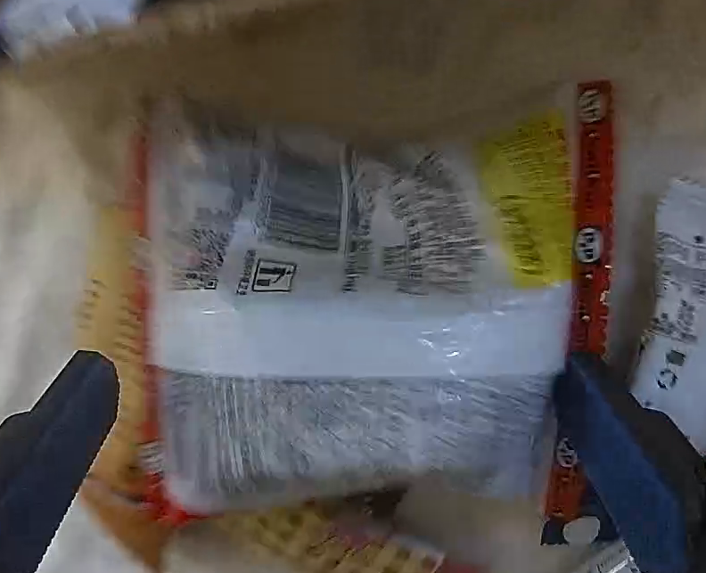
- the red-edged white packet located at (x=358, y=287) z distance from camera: 10.0 centimeters
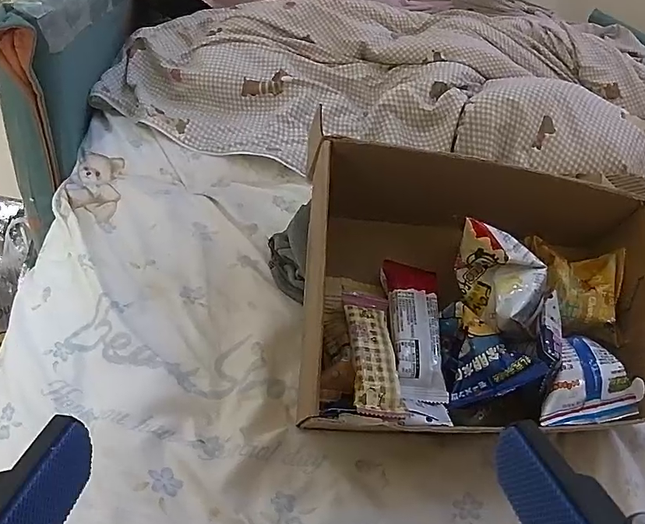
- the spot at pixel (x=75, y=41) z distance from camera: 49.9 centimeters
